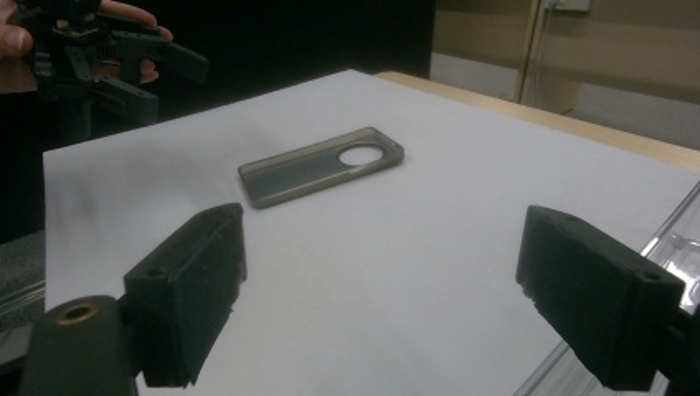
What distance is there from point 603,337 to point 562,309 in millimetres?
11

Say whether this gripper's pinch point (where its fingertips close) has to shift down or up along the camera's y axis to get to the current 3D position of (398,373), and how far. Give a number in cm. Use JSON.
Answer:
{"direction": "down", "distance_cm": 8.8}

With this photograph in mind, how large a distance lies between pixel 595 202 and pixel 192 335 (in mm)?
336

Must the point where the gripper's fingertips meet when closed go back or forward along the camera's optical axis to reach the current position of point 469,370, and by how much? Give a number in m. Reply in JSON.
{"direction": "forward", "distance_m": 0.080}

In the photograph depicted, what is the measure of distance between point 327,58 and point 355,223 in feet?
4.12

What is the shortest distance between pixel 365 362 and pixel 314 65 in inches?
52.96

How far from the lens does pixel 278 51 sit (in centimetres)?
127.7

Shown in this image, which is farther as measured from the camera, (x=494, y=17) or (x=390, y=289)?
(x=494, y=17)

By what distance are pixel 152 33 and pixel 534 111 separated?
1.611 ft

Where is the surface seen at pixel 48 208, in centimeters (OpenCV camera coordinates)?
(-29.7, 1.0, 35.2)

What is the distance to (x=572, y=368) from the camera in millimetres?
187

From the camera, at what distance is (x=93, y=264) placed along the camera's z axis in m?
0.28

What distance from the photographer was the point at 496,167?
0.36 meters

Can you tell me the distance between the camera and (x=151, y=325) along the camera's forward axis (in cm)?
6.5

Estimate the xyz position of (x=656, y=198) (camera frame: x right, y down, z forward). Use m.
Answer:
(0.258, 0.000, 0.300)

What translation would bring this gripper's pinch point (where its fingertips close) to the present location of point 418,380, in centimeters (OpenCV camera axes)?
(2.8, 9.0, 7.7)

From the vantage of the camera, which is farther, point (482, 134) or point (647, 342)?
point (482, 134)

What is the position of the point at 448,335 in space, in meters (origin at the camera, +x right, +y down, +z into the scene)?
(0.058, 0.081, 0.210)

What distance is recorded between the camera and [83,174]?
407 millimetres

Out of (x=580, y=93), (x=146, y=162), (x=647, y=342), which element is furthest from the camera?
(x=580, y=93)

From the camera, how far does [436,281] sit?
0.25 meters

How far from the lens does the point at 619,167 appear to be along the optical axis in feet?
1.13

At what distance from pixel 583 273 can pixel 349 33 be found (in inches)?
59.43

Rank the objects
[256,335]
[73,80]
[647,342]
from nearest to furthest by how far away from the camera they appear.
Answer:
[647,342] → [256,335] → [73,80]

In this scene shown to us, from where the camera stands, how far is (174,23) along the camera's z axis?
3.441 ft

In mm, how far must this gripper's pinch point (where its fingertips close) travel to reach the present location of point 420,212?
206

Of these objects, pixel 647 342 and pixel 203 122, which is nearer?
pixel 647 342
